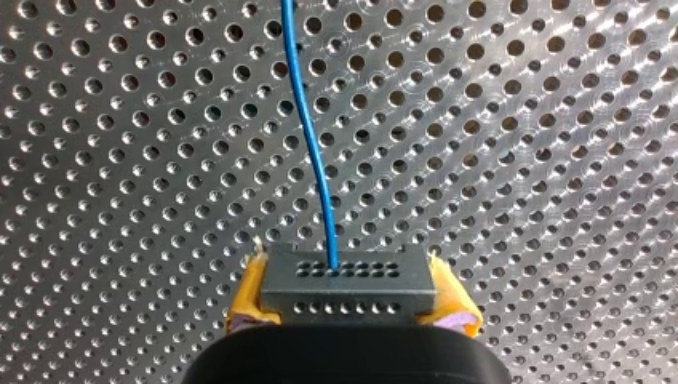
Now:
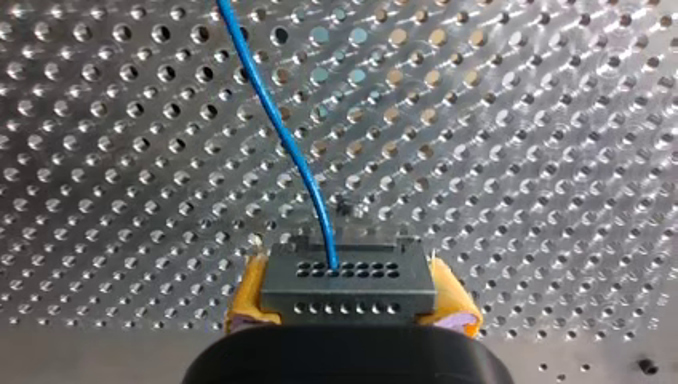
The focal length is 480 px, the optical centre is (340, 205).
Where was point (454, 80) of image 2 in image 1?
out of view
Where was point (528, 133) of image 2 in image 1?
out of view
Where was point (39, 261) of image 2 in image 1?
out of view
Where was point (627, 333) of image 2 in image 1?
out of view
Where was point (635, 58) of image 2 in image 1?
out of view
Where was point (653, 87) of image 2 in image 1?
out of view
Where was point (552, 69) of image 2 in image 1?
out of view
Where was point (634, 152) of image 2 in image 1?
out of view
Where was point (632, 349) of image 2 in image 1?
out of view
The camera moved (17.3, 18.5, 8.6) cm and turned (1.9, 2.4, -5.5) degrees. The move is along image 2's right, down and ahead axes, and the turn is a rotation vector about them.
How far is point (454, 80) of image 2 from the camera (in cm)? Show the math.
In image 1: out of view, so can't triangulate
Depth ≈ 25.2 cm
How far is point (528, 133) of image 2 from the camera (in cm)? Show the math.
In image 1: out of view, so can't triangulate
Depth ≈ 26.4 cm
